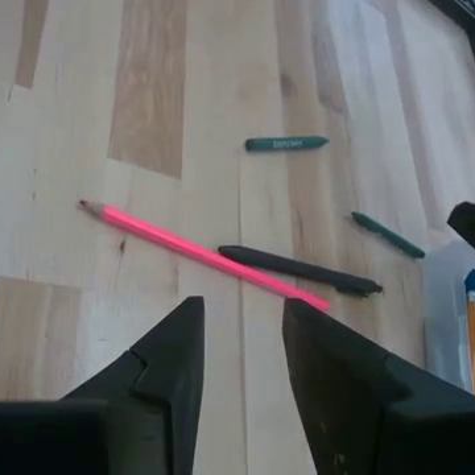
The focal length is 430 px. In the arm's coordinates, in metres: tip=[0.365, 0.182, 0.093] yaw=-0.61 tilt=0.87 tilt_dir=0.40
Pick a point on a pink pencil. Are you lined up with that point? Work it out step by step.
Pink pencil: pixel (99, 210)
Where the gripper would land if lowered straight down: (98, 349)
Error right in the image ≈ -0.006 m
Error up in the image ≈ 0.069 m
Image right, in the arm's axes = (cos(yaw), sin(yaw)) = (cos(-0.61), sin(-0.61)) = (0.820, -0.573)
Image up, in the arm's axes = (-sin(yaw), cos(yaw)) = (0.573, 0.820)
Move = error right × image right + error up × image up = -0.006 × (0.820, -0.573) + 0.069 × (0.573, 0.820) = (0.035, 0.060) m
Goal = tip + move = (0.365, 0.182) + (0.035, 0.060) = (0.400, 0.242) m
Length of the move = √(0.035² + 0.060²) = 0.069 m
Lined up (within 0.02 m)? 0.069 ≥ 0.02, so no
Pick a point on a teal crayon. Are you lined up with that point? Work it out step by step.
Teal crayon: pixel (265, 144)
Where the gripper would land if lowered straight down: (98, 349)
Error right in the image ≈ 0.107 m
Error up in the image ≈ 0.145 m
Image right, in the arm's axes = (cos(yaw), sin(yaw)) = (cos(-0.61), sin(-0.61)) = (0.820, -0.573)
Image up, in the arm's axes = (-sin(yaw), cos(yaw)) = (0.573, 0.820)
Move = error right × image right + error up × image up = 0.107 × (0.820, -0.573) + 0.145 × (0.573, 0.820) = (0.171, 0.058) m
Goal = tip + move = (0.365, 0.182) + (0.171, 0.058) = (0.536, 0.240) m
Length of the move = √(0.171² + 0.058²) = 0.181 m
Lined up (within 0.02 m)? 0.181 ≥ 0.02, so no
